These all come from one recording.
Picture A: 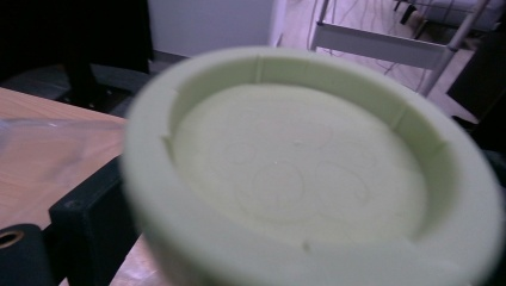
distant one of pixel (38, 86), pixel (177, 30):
Pixel (177, 30)
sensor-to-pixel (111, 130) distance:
0.3 m
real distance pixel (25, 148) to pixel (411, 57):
1.8 m
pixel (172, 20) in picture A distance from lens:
1.6 m
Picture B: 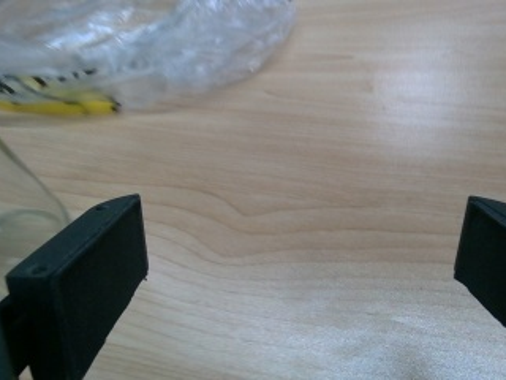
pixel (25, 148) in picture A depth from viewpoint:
0.3 m
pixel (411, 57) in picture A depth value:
1.5 m
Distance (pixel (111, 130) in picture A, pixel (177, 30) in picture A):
1.6 m
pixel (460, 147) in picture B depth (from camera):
0.2 m
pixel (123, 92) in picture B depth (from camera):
0.3 m
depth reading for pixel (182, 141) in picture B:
0.2 m
